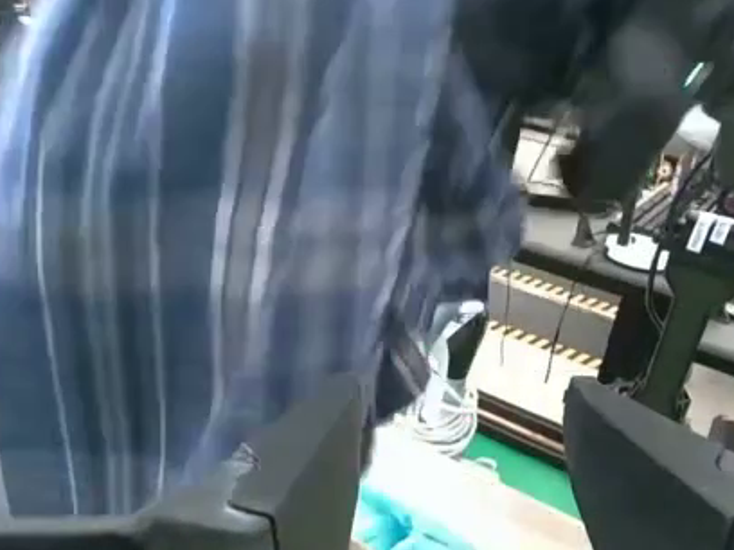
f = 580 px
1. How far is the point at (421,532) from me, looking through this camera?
47.5 cm
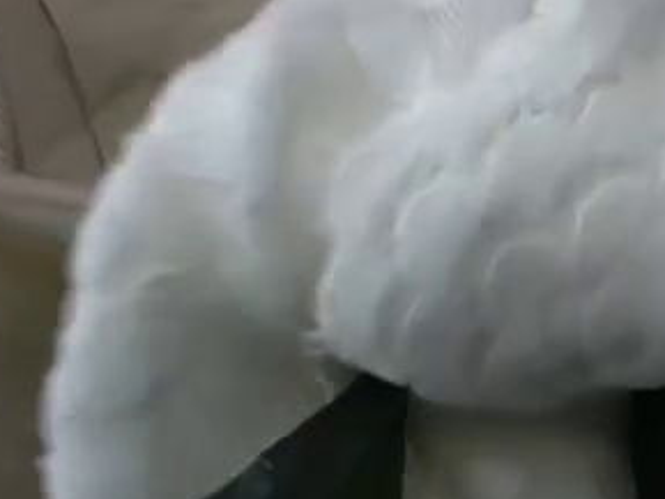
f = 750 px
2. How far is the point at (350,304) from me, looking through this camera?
8.0 cm
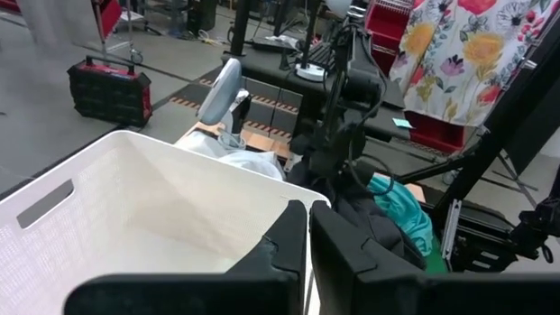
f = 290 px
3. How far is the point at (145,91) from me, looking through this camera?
225.0 cm
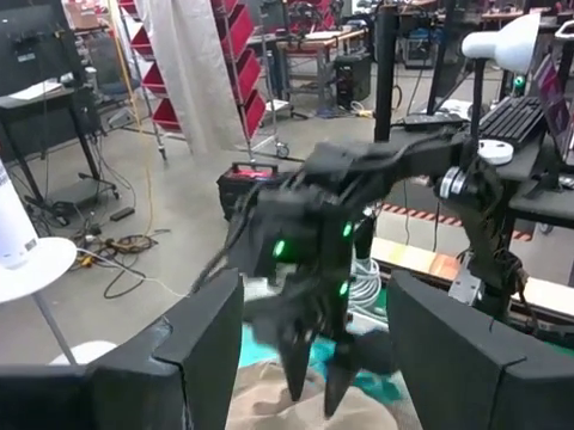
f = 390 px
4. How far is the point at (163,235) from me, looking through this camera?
280.9 cm
